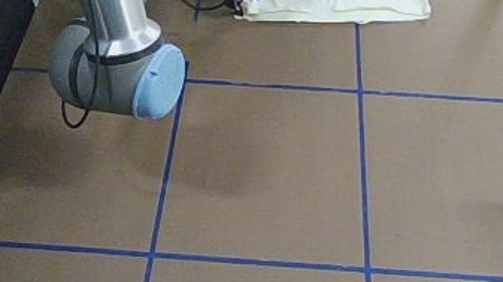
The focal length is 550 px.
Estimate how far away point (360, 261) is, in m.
1.01
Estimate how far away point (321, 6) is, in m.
1.37
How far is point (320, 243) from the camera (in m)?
1.03
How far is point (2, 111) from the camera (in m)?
1.20
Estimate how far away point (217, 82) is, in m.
1.25
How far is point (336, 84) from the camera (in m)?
1.25
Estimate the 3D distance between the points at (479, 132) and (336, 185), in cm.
34.2
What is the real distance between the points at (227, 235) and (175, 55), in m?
0.39
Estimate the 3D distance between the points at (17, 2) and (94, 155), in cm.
50.1
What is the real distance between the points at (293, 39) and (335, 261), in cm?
54.4
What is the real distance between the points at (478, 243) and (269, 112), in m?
0.49
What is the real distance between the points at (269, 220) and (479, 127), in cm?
50.1
